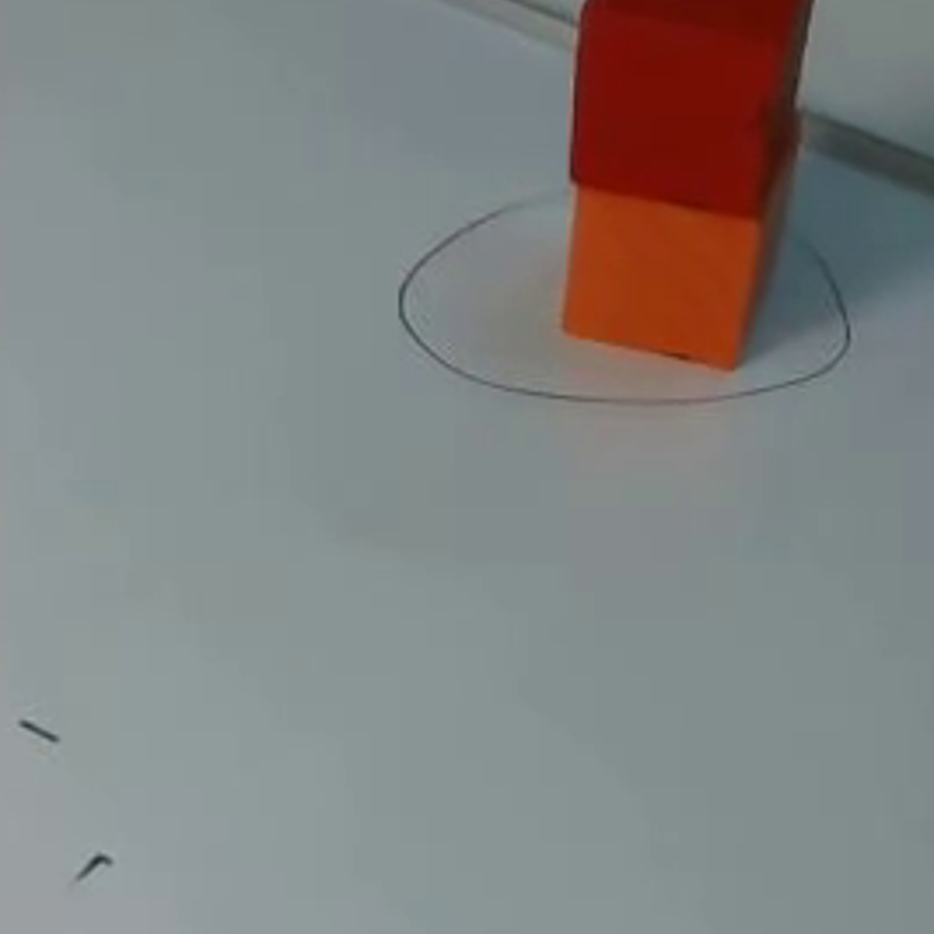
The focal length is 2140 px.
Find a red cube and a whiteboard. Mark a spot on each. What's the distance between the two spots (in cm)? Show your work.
Red cube: pixel (697, 8), depth ≈ 52.5 cm
Whiteboard: pixel (673, 841), depth ≈ 48.7 cm
Offset in the image plane ≈ 20.1 cm
Depth offset = 52.5 - 48.7 = 3.8 cm
Distance = sqrt(offset in the image plane^2 + depth offset^2) = sqrt(20.1^2 + 3.8^2) = 20.5 cm
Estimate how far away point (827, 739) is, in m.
0.506
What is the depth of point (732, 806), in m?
0.493
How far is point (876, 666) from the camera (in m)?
0.521
